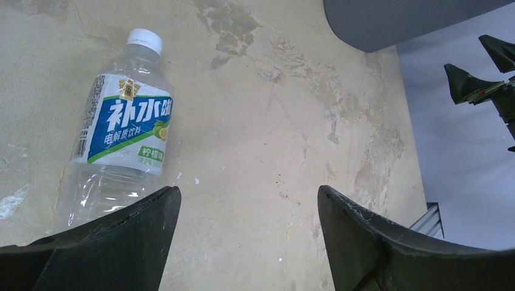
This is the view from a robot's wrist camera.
### How far ahead of your fingertips is the white cap, counting only the way the gripper faces in millimetres?
150

### Is the white cap sitting left or right of the fingertips?
left

### distance gripper fingertips→the bottle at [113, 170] in millimetres?
109

